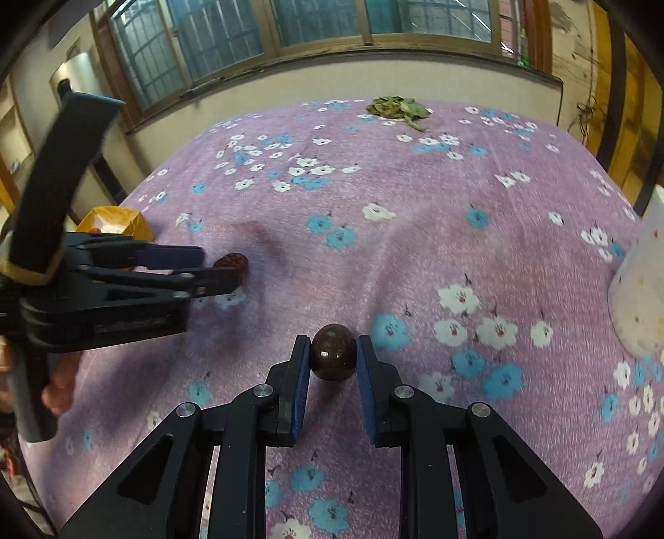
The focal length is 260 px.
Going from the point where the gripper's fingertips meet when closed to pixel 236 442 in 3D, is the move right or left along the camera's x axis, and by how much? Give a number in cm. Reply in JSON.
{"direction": "left", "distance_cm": 2.5}

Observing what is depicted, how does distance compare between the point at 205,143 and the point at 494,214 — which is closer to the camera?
the point at 494,214

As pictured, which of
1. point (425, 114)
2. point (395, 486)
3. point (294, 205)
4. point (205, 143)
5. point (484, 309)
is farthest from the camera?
point (205, 143)

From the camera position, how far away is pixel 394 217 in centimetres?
20.0

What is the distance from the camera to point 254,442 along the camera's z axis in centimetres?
5.4

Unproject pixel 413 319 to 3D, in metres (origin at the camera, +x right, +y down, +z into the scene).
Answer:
(0.050, 0.025, 0.145)

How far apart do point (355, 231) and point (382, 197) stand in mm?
50

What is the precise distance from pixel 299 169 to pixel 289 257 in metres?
0.14

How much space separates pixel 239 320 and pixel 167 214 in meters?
0.23

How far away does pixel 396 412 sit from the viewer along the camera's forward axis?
2.77 inches

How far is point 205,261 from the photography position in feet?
0.68

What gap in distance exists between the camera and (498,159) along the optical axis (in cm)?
24.0

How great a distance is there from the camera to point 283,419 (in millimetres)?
67

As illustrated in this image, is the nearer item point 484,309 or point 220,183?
point 484,309

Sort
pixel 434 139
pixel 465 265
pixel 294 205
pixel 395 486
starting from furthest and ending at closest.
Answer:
pixel 434 139 → pixel 294 205 → pixel 465 265 → pixel 395 486

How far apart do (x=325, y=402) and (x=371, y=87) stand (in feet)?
3.88

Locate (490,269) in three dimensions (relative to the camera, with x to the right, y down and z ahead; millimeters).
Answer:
(112, -5, 154)

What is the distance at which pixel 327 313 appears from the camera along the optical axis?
157 millimetres

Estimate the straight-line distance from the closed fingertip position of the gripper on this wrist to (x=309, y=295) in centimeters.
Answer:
4.7

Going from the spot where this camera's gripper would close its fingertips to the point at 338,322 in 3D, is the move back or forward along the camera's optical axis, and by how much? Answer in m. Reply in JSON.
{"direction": "forward", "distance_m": 0.022}

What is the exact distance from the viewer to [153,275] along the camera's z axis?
10.6 centimetres

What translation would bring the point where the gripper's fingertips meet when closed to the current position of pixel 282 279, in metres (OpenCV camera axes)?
(-0.035, -0.034, 0.050)

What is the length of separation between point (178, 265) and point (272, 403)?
14.9 centimetres

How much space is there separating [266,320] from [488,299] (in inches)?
5.71

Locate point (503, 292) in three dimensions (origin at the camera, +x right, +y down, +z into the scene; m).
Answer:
(0.115, 0.011, 0.141)

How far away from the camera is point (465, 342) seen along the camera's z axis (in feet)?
0.42

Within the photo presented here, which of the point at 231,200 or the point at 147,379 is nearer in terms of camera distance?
the point at 147,379
